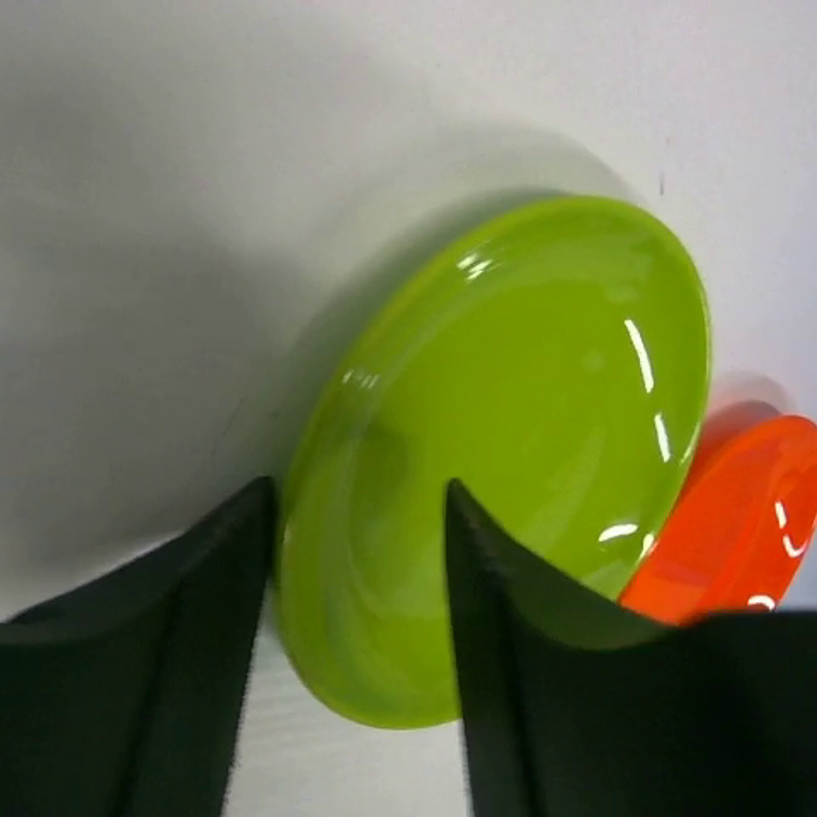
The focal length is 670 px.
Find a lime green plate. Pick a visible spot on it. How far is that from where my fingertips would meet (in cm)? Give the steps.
Where the fingertips would meet: at (353, 489), depth ≈ 14.9 cm
Lime green plate: at (535, 370), depth ≈ 17.1 cm
Forward = object depth - fingertip depth = 17.1 - 14.9 = 2.2 cm
Right of the fingertips ≈ 4.5 cm
Down from the fingertips ≈ -2.8 cm
Straight-line distance = √(forward² + right² + down²) = √(2.2² + 4.5² + (-2.8)²) = 5.7 cm
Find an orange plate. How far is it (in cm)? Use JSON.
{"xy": [731, 545], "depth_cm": 29.7}
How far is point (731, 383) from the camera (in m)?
0.25
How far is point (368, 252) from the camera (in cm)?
14.1
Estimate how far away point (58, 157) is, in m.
0.10
